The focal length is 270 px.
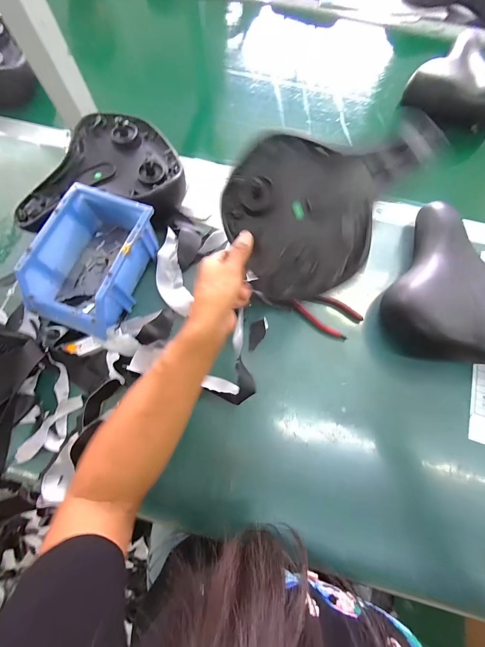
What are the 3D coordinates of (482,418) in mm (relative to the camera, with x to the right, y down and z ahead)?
(317, 126, 354)

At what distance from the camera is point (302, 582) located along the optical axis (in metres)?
0.200

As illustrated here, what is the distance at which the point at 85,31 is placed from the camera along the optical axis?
5.100ft

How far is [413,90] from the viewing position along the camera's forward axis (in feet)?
1.687

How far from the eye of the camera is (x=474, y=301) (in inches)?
13.17

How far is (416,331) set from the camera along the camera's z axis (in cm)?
35.6

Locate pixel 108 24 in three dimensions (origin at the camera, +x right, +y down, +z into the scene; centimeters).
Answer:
(-82.6, -184.6, 165.5)

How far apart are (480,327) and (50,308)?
0.530 meters

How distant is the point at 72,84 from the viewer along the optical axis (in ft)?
1.271

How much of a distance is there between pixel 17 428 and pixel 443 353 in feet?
1.790

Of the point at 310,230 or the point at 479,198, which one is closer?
the point at 310,230

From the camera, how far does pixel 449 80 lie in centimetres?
46.3

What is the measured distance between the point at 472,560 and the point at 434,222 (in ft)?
1.469

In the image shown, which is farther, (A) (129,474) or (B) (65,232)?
(B) (65,232)

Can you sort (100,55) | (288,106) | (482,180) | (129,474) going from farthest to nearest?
1. (100,55)
2. (482,180)
3. (288,106)
4. (129,474)

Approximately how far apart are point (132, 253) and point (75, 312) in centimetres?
10.4

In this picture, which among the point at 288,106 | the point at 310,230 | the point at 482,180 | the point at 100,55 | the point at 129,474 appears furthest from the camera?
the point at 100,55

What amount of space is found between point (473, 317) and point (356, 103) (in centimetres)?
50.3

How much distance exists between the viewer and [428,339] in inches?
13.65

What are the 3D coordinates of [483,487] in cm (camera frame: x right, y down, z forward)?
(30.7, 20.9, 34.2)

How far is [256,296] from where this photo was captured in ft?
1.294

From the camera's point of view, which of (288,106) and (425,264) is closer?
(425,264)

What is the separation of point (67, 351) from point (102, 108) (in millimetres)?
2283
